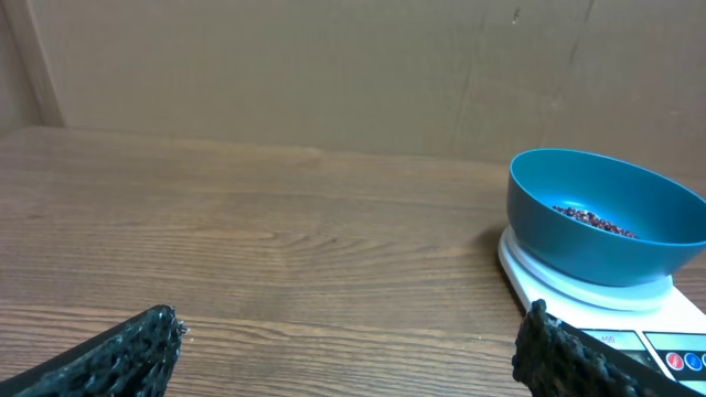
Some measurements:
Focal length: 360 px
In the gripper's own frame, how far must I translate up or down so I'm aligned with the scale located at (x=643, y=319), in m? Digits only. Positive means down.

0.147

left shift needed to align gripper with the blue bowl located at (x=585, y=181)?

No.

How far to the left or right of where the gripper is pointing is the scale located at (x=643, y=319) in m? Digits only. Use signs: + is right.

0.242

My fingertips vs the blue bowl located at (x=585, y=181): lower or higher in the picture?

Lower.

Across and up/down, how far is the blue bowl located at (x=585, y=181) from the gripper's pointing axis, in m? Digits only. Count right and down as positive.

0.257, 0.083

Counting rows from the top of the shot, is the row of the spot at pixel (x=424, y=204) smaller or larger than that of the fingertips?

Smaller.

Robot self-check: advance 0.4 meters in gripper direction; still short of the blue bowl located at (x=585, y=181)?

No.

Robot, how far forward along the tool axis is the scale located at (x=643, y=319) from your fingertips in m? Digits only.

0.152

